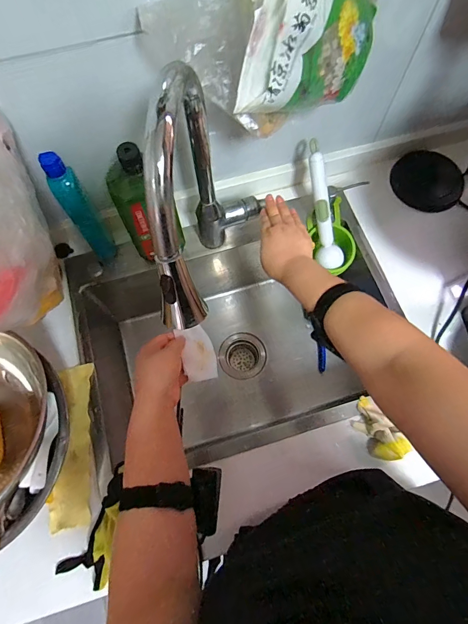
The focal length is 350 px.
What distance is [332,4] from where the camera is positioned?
38.0 cm

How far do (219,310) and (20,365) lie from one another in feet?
1.898

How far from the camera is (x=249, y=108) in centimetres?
42.5

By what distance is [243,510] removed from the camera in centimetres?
54.4

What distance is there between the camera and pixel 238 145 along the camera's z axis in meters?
0.703

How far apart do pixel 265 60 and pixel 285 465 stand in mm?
560

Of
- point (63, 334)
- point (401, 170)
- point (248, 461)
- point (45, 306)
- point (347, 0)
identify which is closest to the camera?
point (347, 0)

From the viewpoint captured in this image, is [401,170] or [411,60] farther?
[401,170]

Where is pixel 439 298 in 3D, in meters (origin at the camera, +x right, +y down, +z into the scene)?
(0.395, -0.026, 0.675)

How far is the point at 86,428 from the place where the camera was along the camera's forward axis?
0.594 m

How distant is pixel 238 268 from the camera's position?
983mm

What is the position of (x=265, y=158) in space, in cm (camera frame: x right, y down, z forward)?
(6.4, -31.4, 72.3)

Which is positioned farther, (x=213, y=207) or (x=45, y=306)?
(x=213, y=207)

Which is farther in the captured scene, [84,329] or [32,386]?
[84,329]

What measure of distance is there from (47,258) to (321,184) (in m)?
0.484

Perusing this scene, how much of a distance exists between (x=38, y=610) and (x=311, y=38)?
37.41 inches

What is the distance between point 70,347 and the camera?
650mm

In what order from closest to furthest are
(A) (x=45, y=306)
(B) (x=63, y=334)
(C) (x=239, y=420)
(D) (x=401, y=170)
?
(A) (x=45, y=306) → (B) (x=63, y=334) → (D) (x=401, y=170) → (C) (x=239, y=420)

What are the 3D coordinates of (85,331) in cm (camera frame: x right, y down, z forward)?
(-28.2, 3.7, 67.1)

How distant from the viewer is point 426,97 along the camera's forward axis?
67.7 cm

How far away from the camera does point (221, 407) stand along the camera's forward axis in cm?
97.6

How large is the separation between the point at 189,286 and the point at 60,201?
0.989ft

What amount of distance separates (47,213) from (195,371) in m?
0.424
